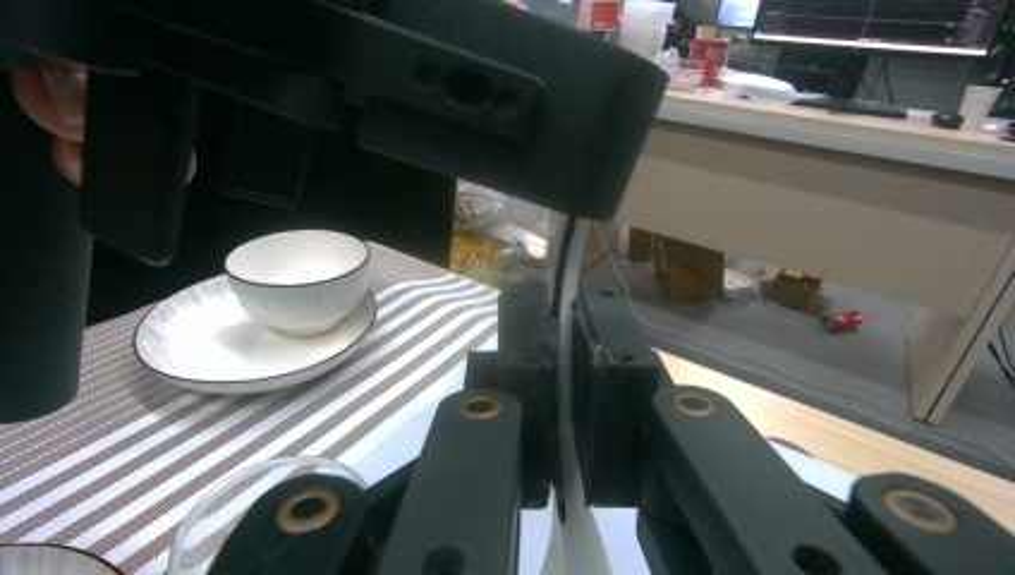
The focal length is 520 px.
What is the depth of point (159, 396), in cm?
38.0
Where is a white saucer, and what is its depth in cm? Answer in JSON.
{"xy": [199, 341], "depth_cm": 42.9}
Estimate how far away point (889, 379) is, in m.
1.640
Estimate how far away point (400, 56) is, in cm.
6.6
